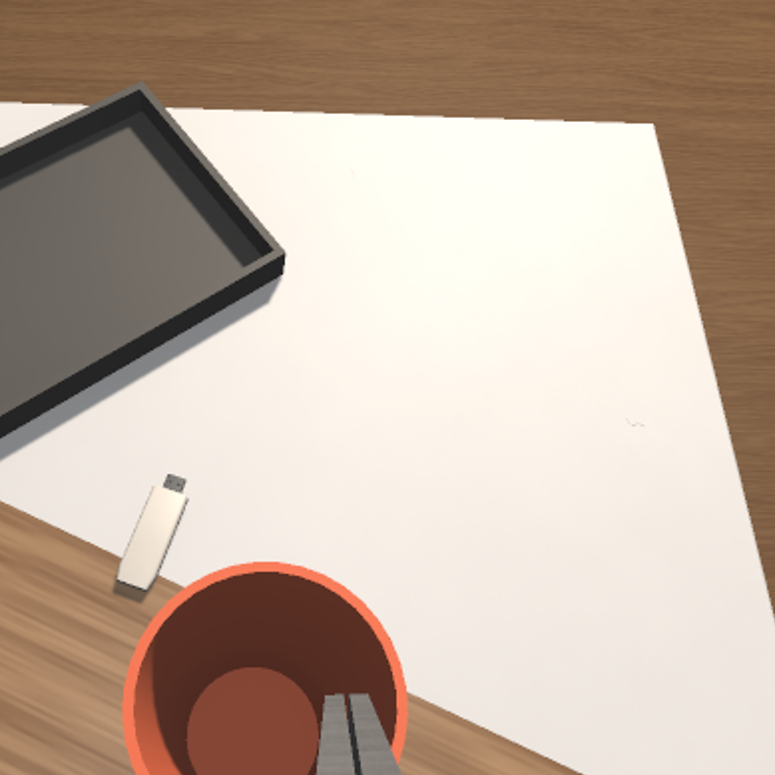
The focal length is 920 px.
the tray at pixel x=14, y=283 side relative to gripper (left/right):
Left
the cup side relative to gripper (left/right):
Left
the plug side relative to gripper (left/right):
Left
